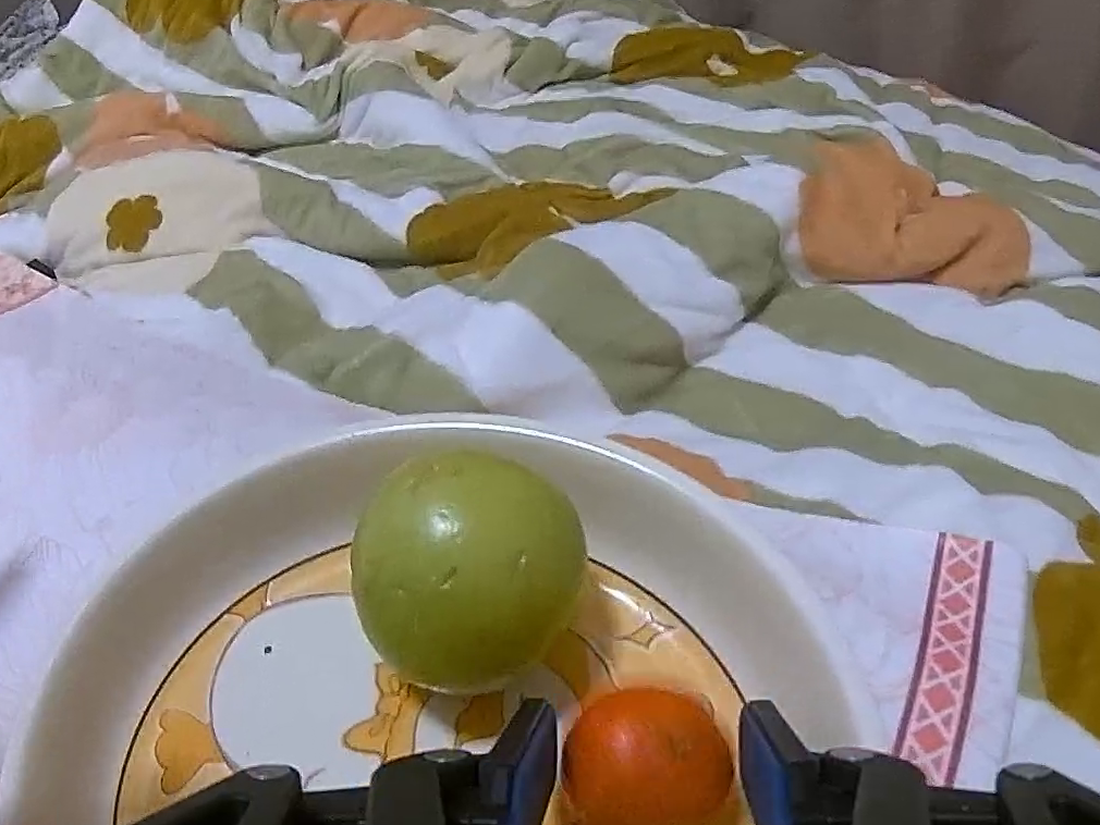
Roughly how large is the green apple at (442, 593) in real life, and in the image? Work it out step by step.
Actual size: about 5.4 cm
Endpoints: (388, 663), (536, 474)
Size in the image = sqrt((536 - 388)^2 + (663 - 474)^2) = 240 px
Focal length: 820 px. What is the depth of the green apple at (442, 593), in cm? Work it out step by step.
Depth = focal length * actual size / size in the image = 820 * 5.4 / 240 = 18.4 cm
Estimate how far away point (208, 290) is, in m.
0.60
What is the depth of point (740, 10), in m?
1.09
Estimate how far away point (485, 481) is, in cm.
17.7
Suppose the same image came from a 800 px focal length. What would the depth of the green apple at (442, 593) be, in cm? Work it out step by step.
Depth = focal length * actual size / size in the image = 800 * 5.4 / 240 = 18.0 cm
